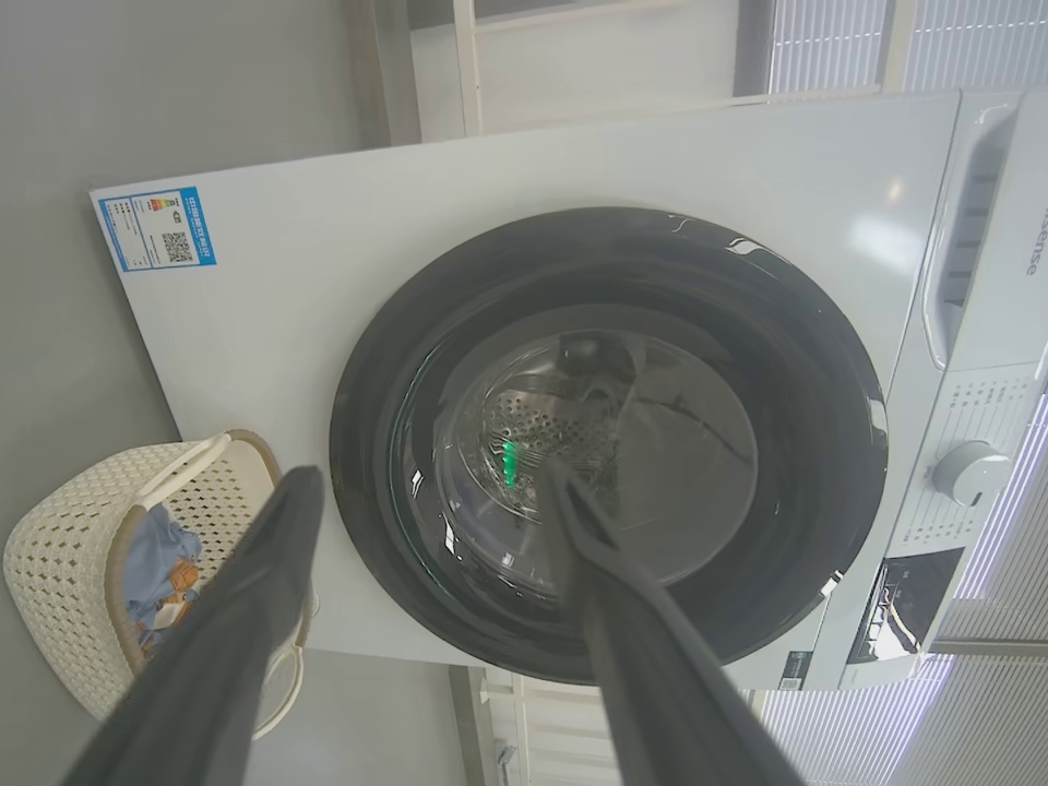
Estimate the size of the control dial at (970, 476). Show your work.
Actual span ≈ 5.4 cm
Endpoints: (953, 500), (991, 447)
Span in pixels = √((991 - 953)² + (500 - 447)²) = 65 px
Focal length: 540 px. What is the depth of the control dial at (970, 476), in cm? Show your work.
Depth = focal length × actual span / span in pixels = 540 × 5.4 / 65 = 44.9 cm
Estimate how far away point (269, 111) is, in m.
0.82
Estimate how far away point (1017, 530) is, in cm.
152.9
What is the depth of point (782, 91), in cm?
111.6
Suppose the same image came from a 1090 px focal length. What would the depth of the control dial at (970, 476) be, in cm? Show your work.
Depth = focal length × actual span / span in pixels = 1090 × 5.4 / 65 = 90.6 cm
